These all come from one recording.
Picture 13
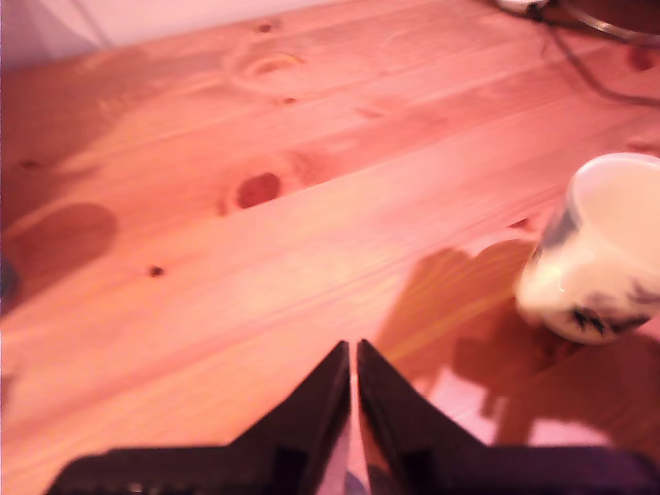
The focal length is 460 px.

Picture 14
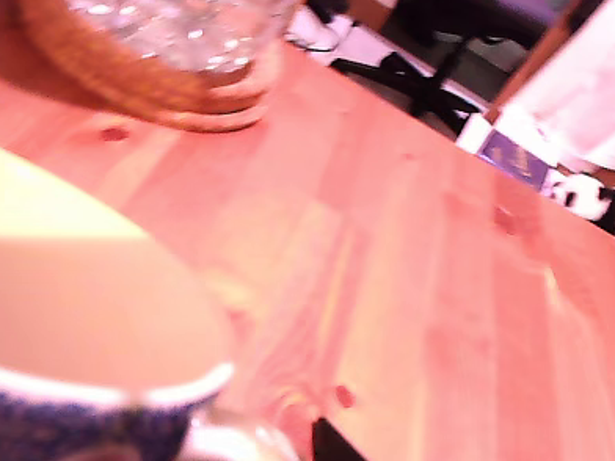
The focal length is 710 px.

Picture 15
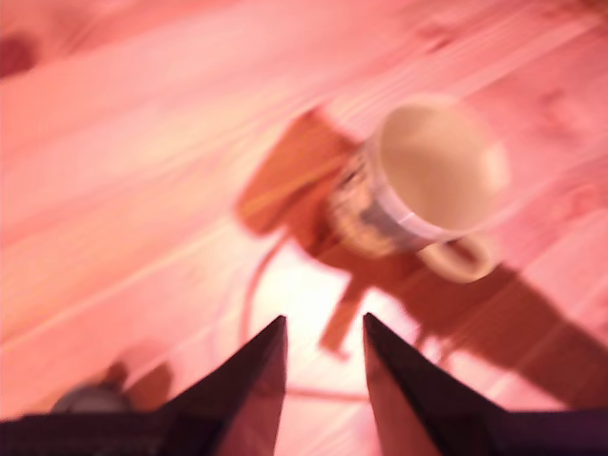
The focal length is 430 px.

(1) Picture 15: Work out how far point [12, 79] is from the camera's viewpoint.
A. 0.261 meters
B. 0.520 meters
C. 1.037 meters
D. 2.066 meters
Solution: A
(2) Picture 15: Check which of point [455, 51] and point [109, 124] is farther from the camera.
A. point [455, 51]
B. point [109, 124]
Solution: A
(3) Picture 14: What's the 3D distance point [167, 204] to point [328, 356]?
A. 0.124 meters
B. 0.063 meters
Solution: A
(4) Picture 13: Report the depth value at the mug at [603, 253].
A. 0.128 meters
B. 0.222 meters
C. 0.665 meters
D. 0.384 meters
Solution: B
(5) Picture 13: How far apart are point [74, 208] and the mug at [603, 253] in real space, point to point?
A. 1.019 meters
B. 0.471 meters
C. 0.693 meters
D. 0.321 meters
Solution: D
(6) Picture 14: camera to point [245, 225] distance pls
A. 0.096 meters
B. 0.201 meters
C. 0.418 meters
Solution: C
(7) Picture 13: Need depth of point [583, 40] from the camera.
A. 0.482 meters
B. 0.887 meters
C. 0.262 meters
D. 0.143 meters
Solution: A
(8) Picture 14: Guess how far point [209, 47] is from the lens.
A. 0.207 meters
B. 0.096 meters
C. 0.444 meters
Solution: C
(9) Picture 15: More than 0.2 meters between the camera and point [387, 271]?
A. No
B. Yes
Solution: B
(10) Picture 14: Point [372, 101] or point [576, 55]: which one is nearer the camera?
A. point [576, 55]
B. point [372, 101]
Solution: B
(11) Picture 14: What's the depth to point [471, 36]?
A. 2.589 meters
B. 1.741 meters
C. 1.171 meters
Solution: A
